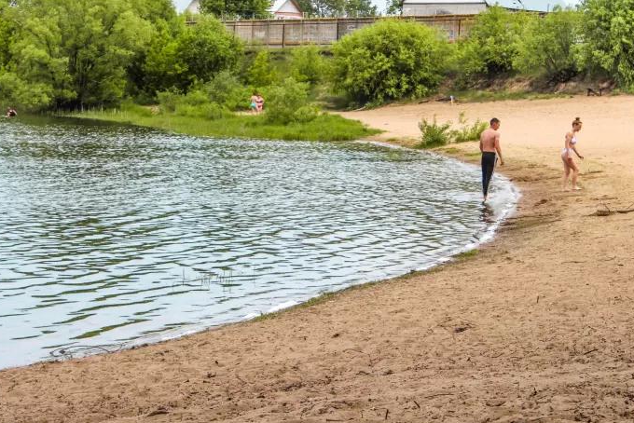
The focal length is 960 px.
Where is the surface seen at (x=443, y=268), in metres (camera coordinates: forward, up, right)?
(15.11, -0.90, 1.98)

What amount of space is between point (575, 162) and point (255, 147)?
16.7 metres

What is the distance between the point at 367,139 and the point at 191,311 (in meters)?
33.0

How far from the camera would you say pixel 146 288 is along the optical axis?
13.9 metres

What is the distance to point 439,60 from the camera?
2413 inches

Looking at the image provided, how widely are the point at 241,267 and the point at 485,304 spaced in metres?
5.07

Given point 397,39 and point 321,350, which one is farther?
point 397,39

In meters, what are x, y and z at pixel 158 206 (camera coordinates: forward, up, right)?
(22.97, 0.12, -3.76)

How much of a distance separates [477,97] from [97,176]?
106 ft

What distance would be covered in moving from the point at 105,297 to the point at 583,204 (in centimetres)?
1181

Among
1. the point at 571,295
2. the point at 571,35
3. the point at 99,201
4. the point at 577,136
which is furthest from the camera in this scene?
the point at 571,35

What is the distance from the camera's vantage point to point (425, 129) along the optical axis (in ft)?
132

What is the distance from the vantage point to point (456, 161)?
35.1 metres

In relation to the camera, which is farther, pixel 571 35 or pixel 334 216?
pixel 571 35

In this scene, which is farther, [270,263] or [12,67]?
[12,67]

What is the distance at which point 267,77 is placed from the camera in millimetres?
69684

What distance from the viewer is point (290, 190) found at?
86.1 ft

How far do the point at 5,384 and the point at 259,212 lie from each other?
12980mm

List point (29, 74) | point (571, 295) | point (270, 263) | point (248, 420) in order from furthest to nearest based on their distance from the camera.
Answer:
1. point (29, 74)
2. point (270, 263)
3. point (571, 295)
4. point (248, 420)

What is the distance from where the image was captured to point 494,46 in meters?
59.3

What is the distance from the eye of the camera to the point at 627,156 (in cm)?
2963

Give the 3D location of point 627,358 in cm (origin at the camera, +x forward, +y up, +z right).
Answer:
(861, -131, 277)

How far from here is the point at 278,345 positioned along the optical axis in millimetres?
10372
